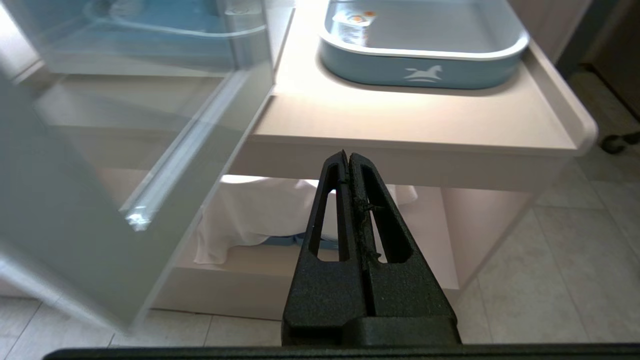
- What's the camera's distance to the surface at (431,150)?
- 45.2 centimeters
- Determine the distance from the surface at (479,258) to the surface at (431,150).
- 38.6 centimeters
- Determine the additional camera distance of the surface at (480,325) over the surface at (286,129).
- 69.5 centimeters
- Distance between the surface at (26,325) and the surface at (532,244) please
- 195.6 centimeters
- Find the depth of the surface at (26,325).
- 117.3 centimeters
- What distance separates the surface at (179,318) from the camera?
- 117.4 centimeters
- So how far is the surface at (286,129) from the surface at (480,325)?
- 110.5 centimeters
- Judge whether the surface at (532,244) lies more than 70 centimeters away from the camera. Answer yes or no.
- yes
